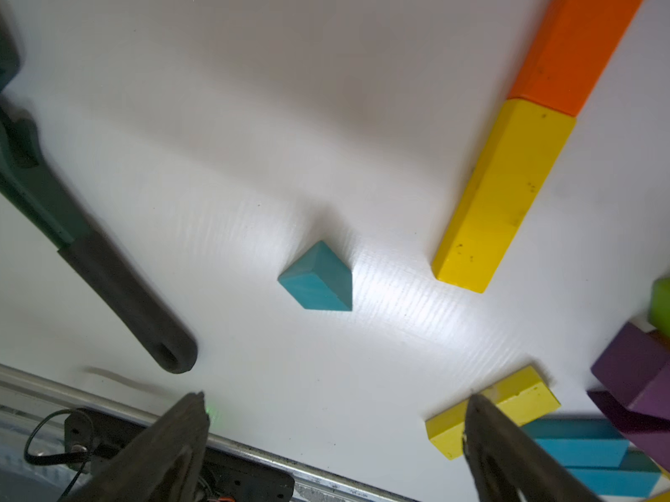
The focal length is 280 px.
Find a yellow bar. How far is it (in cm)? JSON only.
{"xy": [521, 396], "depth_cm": 18.7}
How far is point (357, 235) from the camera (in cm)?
16.7
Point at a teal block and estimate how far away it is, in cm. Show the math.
Location: (586, 443)
Endpoints: (574, 466), (576, 419)
Span in pixels = sqrt((576 - 574)^2 + (466 - 419)^2) = 47 px
Actual span: about 3.3 cm
Distance from the camera = focal length * actual span / span in pixels = 280 * 3.3 / 47 = 19.7 cm
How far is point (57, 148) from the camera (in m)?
0.159
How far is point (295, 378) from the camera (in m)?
0.212
